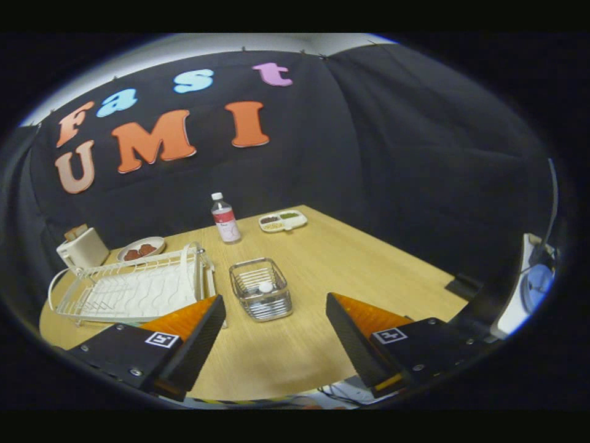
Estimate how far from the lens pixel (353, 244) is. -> Its depth is about 51.1 centimeters.
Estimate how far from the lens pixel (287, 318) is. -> Its depth is about 28.5 centimeters.
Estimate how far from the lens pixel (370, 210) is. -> Its depth is about 98.2 centimeters.
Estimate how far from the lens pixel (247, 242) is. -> Its depth is about 59.8 centimeters.
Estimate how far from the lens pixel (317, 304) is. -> Its depth is about 31.3 centimeters.
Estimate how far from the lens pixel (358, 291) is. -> Its depth is about 32.9 centimeters.
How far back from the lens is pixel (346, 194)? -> 96.8 centimeters or so.
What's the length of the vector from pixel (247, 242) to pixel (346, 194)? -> Close to 59.1 centimeters.
